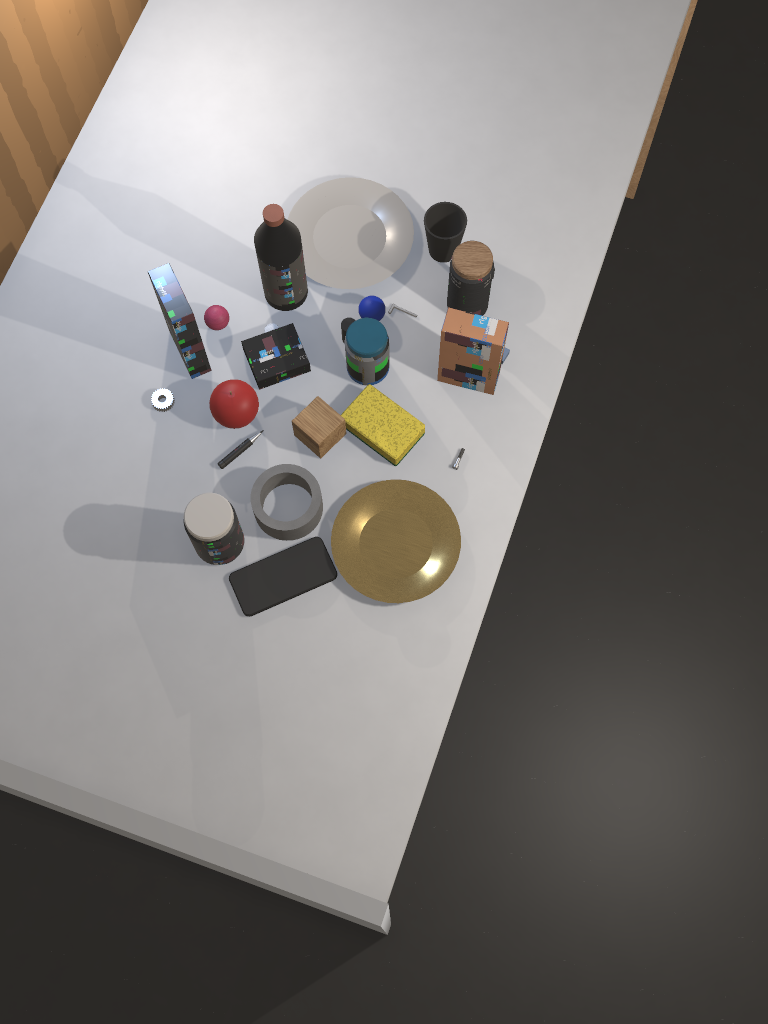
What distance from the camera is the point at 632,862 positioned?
2.334 meters

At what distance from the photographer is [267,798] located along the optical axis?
168.2 cm

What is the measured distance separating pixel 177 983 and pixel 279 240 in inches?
54.54

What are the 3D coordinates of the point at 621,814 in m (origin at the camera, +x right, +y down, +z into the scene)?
(0.460, 0.586, 2.364)

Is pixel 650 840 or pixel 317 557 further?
pixel 650 840

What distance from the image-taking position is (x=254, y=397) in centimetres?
182.7

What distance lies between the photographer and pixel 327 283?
1932mm

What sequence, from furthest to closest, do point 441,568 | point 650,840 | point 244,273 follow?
point 650,840 → point 244,273 → point 441,568

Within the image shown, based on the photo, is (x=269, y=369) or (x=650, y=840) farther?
(x=650, y=840)

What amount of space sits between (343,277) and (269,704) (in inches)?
27.04

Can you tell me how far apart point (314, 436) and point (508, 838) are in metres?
0.984

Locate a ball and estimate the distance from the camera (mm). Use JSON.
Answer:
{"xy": [216, 317], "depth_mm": 1888}

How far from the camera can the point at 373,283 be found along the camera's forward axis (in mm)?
1931

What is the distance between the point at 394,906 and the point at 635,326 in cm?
134.3

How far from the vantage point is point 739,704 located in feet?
7.984

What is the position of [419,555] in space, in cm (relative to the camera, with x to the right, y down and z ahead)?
(5.2, 6.4, 179.3)

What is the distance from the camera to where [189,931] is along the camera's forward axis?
2.298 metres

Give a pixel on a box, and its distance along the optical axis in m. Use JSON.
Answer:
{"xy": [276, 356], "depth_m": 1.874}

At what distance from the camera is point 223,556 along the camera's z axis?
5.757 feet
